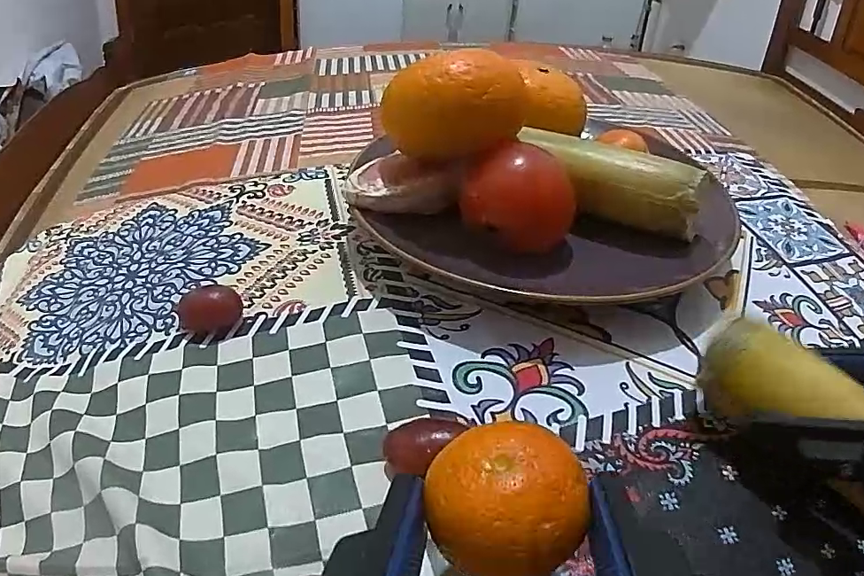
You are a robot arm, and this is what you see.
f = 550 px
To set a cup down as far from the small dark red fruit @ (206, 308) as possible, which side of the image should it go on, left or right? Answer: right
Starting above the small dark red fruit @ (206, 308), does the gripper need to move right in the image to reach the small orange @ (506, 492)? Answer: yes
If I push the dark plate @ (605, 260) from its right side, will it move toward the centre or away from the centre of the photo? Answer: toward the centre
